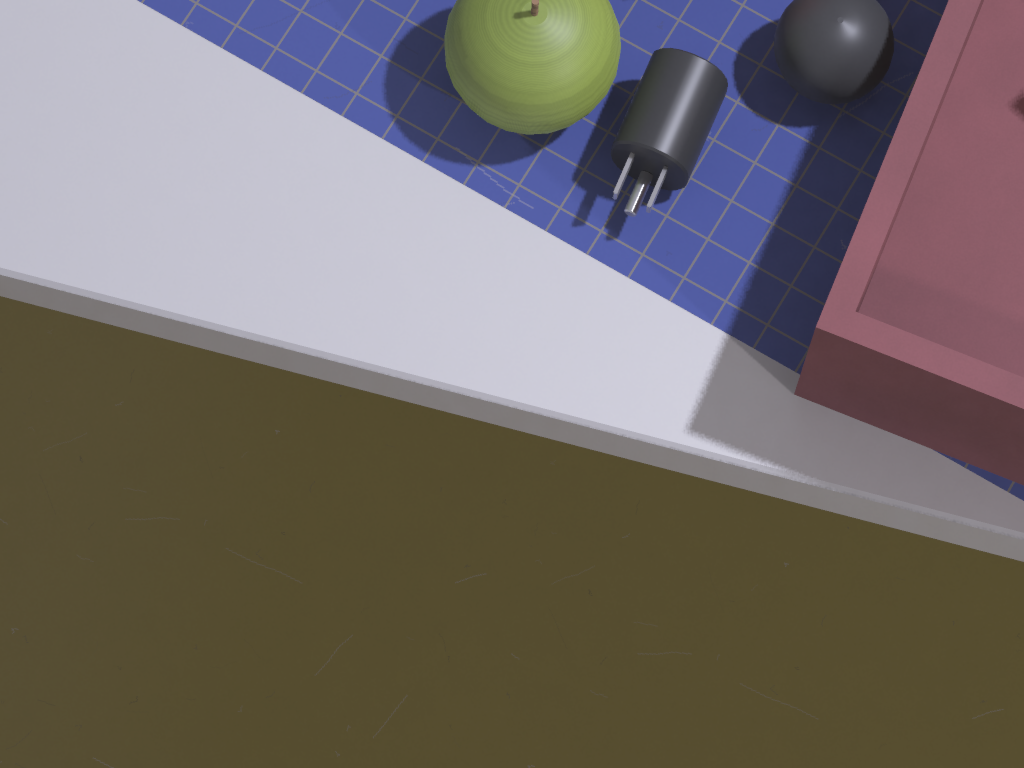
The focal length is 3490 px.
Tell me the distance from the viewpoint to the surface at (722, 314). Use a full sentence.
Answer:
The depth of the surface at (722, 314) is 1.24 m.
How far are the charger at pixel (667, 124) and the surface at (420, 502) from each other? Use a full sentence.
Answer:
The charger at pixel (667, 124) and the surface at (420, 502) are 0.68 m apart.
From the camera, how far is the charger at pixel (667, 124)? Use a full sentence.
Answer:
In camera coordinates, the charger at pixel (667, 124) has a depth of 1.22 m.
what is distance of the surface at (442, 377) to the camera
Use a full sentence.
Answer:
As far as I can tell, the surface at (442, 377) is 1.23 m from the camera.
